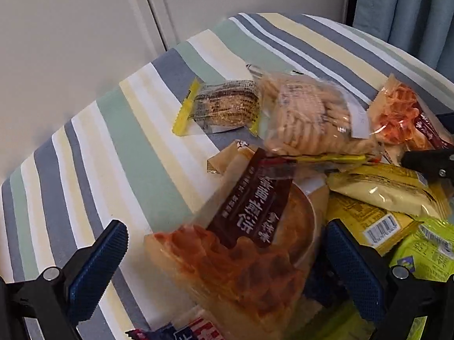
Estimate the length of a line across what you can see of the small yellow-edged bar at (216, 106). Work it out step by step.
Real size ≈ 3.8 cm
Edge pixels: (216, 84), (216, 132)
Size in the image = 132 − 84 = 48 px
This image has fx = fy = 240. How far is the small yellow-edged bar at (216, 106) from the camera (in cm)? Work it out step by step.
Distance from the camera = focal length × real size ÷ size in the image = 240 × 3.8 ÷ 48 = 19.0 cm
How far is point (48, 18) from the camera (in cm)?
14.7
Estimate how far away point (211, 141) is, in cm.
18.4
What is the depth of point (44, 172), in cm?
19.2
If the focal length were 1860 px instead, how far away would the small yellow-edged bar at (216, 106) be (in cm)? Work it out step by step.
Distance from the camera = focal length × real size ÷ size in the image = 1860 × 3.8 ÷ 48 = 147.2 cm
